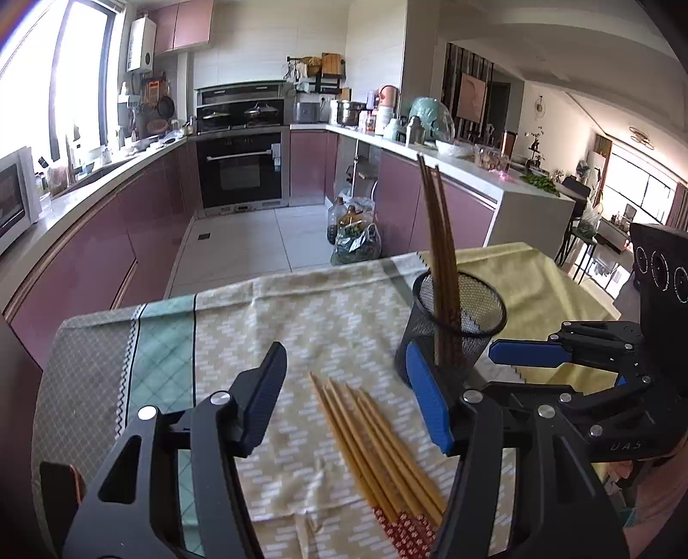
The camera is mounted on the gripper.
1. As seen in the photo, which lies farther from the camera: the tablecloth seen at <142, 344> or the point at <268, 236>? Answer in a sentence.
That's the point at <268, 236>.
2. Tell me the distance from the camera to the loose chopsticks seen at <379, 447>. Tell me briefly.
Roughly 188 mm from the viewpoint.
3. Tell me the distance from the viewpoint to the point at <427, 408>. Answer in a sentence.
The depth is 83 mm.
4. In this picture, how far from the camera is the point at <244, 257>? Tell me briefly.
1727 mm from the camera.
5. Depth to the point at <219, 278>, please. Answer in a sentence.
The camera is 1525 mm from the point at <219, 278>.
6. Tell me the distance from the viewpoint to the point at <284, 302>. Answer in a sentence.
That's 327 mm.
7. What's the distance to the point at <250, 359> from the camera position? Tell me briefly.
Depth: 254 mm.
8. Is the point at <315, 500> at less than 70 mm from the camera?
no
